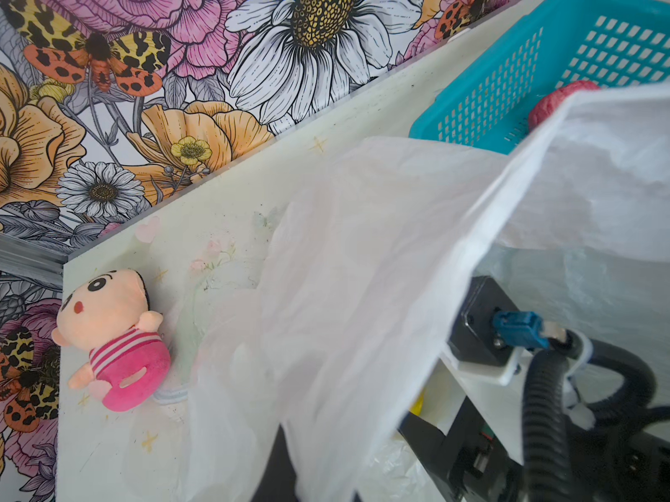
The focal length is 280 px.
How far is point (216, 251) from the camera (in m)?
0.453
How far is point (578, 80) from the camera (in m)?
0.338
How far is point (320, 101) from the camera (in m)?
0.510
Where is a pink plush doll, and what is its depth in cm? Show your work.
Pixel: (108, 323)
Opposite edges: (91, 280), (134, 406)
Apparent span = √((134 − 91)² + (406 − 280)²) = 133 px
Real span ≈ 16.6 cm
Depth = focal length × real span / apparent span = 280 × 16.6 / 133 = 34.9 cm
